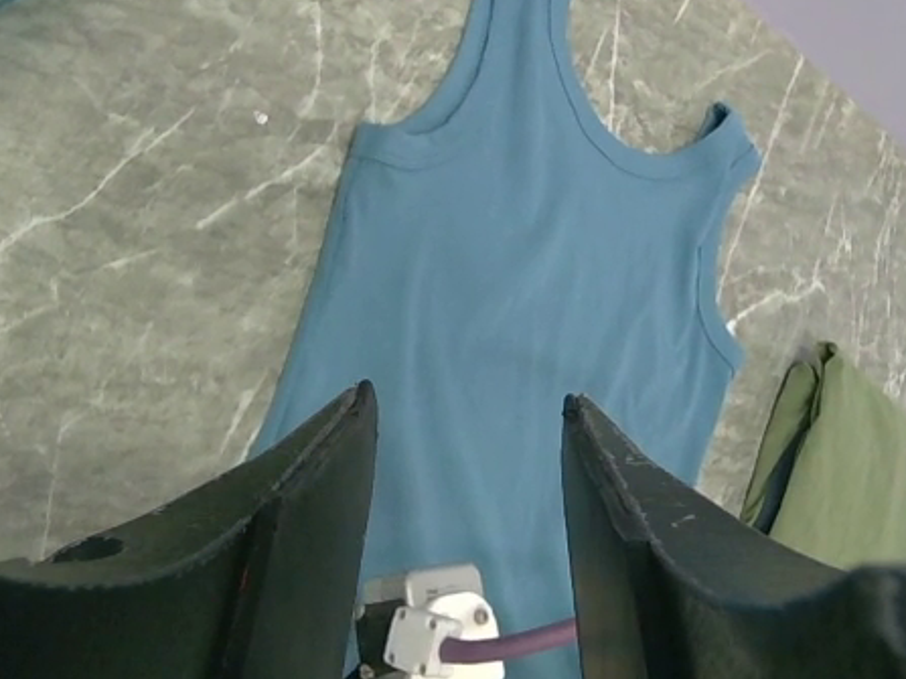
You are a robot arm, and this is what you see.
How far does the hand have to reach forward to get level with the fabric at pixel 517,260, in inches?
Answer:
10.6 in
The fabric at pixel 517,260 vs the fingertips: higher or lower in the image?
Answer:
Higher
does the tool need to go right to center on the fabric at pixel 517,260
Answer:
Yes
